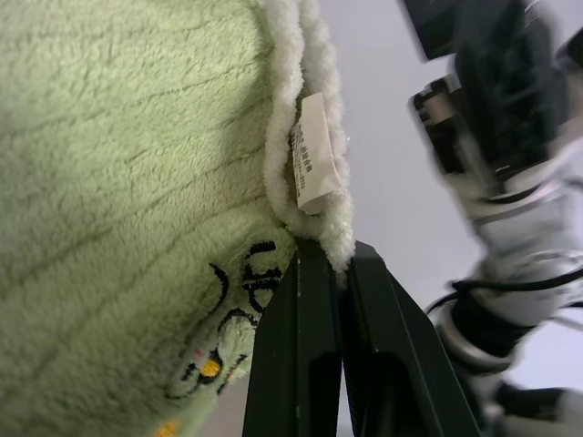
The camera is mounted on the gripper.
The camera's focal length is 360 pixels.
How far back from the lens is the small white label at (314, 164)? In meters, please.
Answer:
0.084 m
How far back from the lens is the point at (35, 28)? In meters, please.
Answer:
0.066 m
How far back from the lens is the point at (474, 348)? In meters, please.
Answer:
0.265 m
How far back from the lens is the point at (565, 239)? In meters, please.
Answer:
0.211 m
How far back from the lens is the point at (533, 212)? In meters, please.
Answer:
0.195 m
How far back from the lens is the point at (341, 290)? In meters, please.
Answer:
0.079 m
